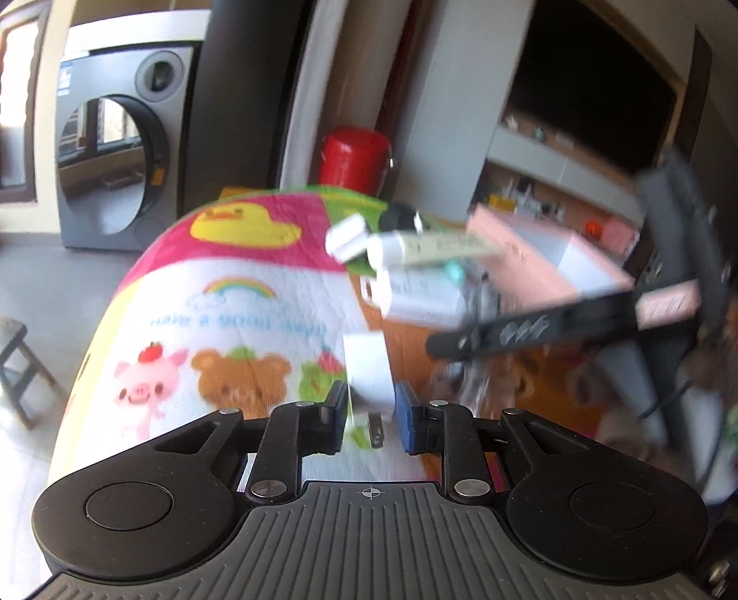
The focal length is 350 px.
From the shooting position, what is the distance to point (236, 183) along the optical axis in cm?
113.0

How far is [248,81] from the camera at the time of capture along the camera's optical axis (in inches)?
36.19

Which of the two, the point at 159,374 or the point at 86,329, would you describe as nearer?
the point at 159,374

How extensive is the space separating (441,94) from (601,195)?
1440mm

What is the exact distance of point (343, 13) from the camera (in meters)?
0.835

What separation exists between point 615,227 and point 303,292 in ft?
9.900

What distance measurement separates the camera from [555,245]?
47.1 centimetres

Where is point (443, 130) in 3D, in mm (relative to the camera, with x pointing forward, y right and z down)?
(1593, 375, -913)

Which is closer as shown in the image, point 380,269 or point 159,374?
point 159,374

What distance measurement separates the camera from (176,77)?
82.3 centimetres

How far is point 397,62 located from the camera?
1.547 meters

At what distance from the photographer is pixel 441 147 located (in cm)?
164.6

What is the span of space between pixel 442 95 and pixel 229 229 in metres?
1.590

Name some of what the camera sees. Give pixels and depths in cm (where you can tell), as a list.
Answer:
- mat (240,319): 22.8 cm
- pink box (521,259): 33.0 cm
- white charger (368,367)

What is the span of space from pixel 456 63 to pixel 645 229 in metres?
2.288

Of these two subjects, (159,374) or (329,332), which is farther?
(329,332)

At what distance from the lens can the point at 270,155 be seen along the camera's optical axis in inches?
43.26

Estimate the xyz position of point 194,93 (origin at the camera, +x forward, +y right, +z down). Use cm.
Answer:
(89.1, -59.4, -72.6)
